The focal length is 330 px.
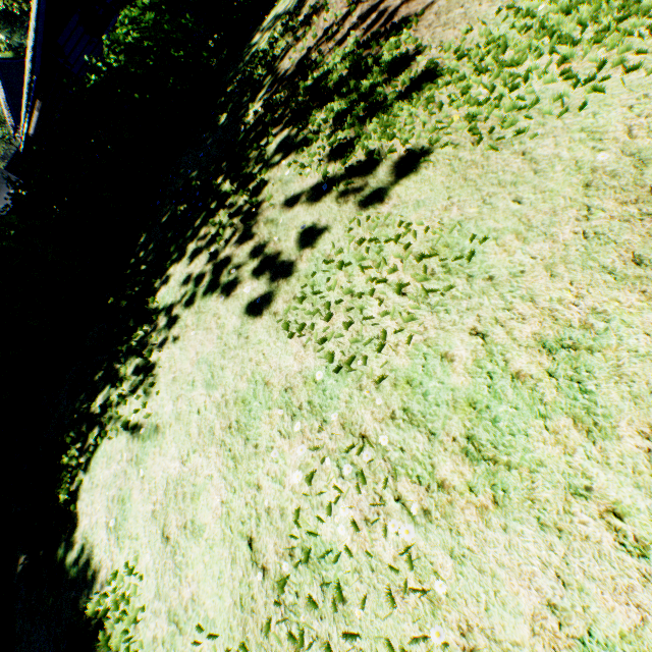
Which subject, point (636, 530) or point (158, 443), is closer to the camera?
point (636, 530)

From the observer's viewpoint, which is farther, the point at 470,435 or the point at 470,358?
the point at 470,358

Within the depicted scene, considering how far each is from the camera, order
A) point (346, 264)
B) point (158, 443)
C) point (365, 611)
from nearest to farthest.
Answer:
point (365, 611) < point (346, 264) < point (158, 443)

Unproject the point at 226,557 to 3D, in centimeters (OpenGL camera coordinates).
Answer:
(-82, -192, -270)

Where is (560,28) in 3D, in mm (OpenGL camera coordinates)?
(2103, 2669, -2920)

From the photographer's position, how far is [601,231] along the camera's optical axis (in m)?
2.11

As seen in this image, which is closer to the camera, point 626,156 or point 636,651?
point 636,651

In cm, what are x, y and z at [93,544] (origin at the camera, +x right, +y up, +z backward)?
(-286, -269, -401)

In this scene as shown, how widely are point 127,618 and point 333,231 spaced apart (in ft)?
14.3

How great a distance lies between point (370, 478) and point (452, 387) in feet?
2.83

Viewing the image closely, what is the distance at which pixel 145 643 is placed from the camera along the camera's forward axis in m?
2.88

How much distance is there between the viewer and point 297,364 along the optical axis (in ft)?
10.4

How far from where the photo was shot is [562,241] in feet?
7.29

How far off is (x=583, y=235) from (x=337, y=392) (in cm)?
207

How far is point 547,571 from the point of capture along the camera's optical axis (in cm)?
160

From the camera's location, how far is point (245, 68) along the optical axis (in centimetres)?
811

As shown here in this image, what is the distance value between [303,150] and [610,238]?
3.82 metres

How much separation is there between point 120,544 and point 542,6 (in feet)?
22.9

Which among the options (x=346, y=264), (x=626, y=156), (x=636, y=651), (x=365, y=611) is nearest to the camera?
(x=636, y=651)

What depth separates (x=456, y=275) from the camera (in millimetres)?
2576

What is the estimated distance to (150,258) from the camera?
6996mm

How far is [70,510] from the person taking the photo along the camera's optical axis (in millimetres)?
4672

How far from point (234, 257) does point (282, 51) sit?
531 centimetres
